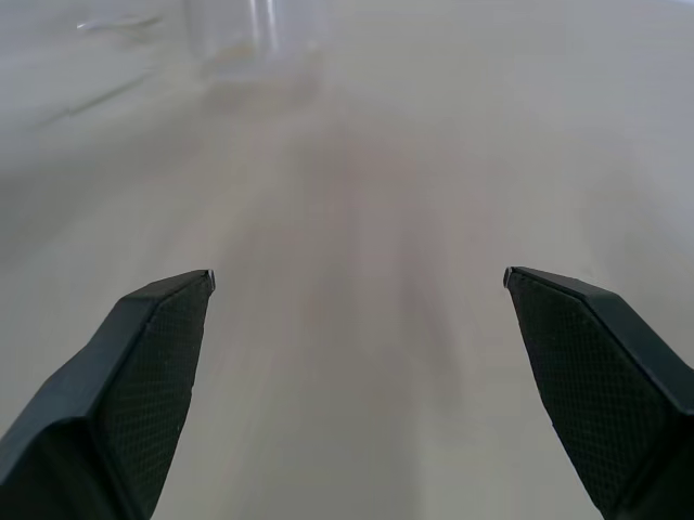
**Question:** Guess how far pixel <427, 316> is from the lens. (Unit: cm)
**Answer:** It's roughly 18 cm from the lens.

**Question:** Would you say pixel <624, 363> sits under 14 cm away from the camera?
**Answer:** yes

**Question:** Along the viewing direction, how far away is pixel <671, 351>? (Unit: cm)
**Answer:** 6 cm, roughly.

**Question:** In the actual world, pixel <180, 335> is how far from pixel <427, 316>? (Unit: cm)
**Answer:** Somewhere around 12 cm.

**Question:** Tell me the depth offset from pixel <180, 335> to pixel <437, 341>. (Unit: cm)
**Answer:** It's 9 cm deeper.

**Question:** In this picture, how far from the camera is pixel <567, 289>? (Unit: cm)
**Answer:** Its depth is about 8 cm.

